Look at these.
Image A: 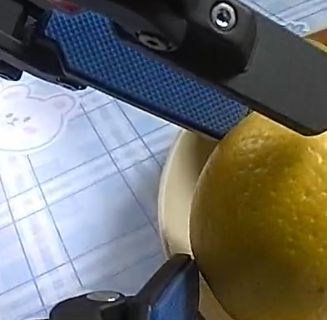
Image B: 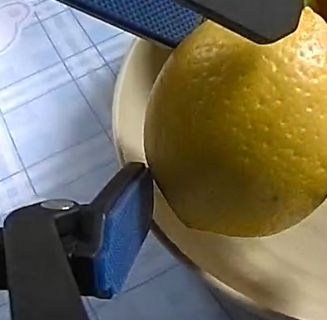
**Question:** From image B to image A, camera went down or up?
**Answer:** Up

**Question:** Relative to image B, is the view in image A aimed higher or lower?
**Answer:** Higher

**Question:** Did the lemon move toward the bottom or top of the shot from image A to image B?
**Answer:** Top

